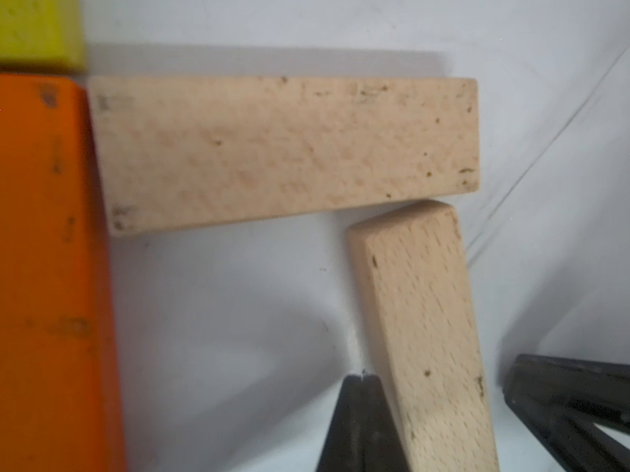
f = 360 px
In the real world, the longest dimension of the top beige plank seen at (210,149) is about 8.7cm.
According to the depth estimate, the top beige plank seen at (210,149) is 7.3cm from the camera.
